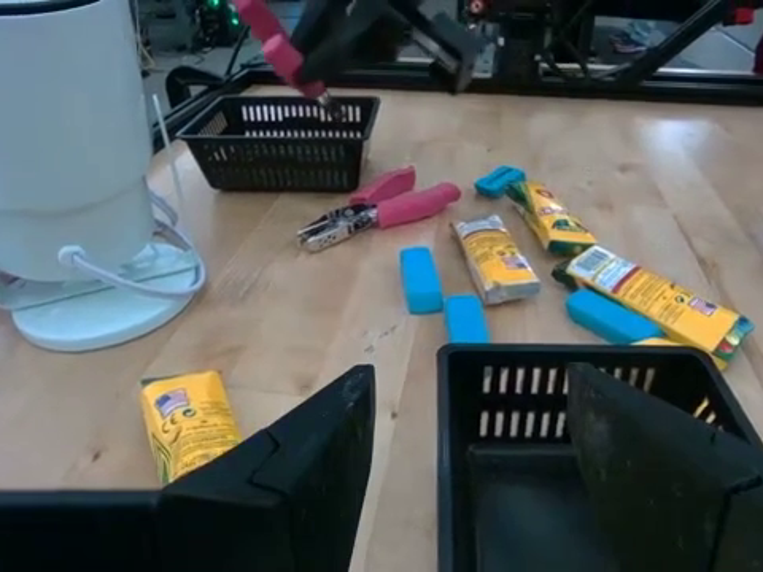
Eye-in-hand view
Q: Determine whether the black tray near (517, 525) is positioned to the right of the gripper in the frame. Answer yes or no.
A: yes
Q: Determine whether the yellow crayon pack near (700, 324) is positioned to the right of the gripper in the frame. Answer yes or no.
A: yes
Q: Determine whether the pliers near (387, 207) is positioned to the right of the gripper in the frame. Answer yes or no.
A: no
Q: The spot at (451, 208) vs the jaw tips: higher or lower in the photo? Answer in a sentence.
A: The spot at (451, 208) is higher in the photo.
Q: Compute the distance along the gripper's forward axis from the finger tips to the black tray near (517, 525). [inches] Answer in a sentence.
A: Along the tool axis, the black tray near (517, 525) sits beyond the tool tip by 2.9 in.
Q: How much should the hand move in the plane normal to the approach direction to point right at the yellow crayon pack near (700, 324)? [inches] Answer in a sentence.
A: The alignment correction needed for the yellow crayon pack near (700, 324) in gripper coordinates is 5.9 in right and 2.5 in down.
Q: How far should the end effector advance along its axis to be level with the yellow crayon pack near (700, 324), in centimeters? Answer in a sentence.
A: The axial distance from the jaws to the yellow crayon pack near (700, 324) is 17.3 cm.
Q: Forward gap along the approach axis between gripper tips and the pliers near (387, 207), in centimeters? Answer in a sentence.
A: The pliers near (387, 207) lies ahead of the gripper tips, along the gripper axis, by 31.1 cm.
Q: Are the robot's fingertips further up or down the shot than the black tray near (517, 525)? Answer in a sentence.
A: The robot's fingertips are further up in the shot.
